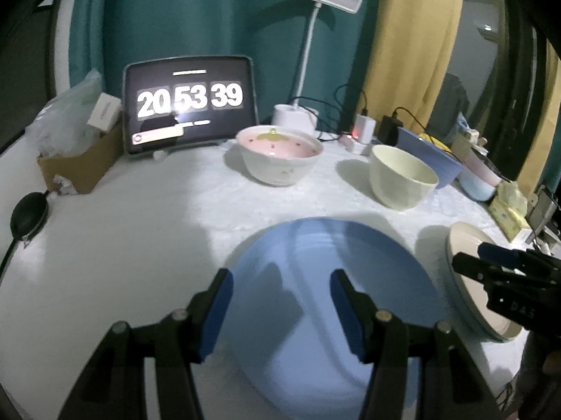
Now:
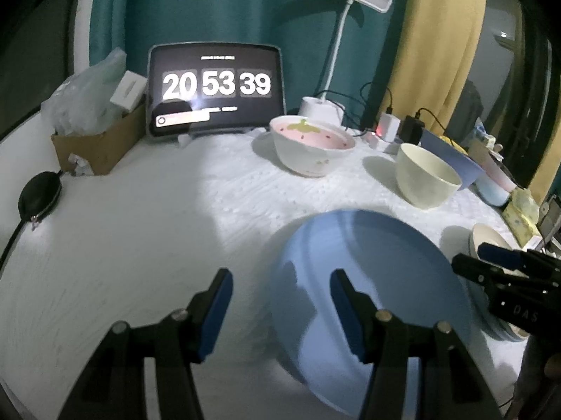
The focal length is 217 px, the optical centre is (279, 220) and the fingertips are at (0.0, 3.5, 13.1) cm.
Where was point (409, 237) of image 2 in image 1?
[376, 242]
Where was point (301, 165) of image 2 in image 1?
[268, 176]
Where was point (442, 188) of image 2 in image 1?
[416, 189]
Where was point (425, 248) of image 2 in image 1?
[394, 252]
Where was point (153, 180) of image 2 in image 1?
[130, 197]
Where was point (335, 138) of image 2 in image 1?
[305, 145]
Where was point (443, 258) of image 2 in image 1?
[414, 262]
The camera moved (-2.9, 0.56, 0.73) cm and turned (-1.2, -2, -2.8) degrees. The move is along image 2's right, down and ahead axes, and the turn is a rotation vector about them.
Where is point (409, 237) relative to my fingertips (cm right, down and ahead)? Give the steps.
Same point in image 1: (376, 242)
Lens distortion: too large to triangulate
Depth ≈ 20.4 cm
Right of the camera ≈ 14.2 cm
Down from the camera ≈ 1.9 cm
From the fingertips = (right, down, depth) - fingertips = (14.2, 1.9, 20.4) - (0.0, 3.5, 13.1) = (14.2, -1.6, 7.3) cm
Between the fingers? no
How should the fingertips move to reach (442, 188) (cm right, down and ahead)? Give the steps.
Same point in image 1: (416, 189)
Lens distortion: too large to triangulate
Depth ≈ 23.1 cm
Right of the camera ≈ 22.3 cm
Down from the camera ≈ -4.3 cm
From the fingertips = (right, down, depth) - fingertips = (22.3, -4.3, 23.1) - (0.0, 3.5, 13.1) = (22.3, -7.8, 10.0) cm
Between the fingers? no
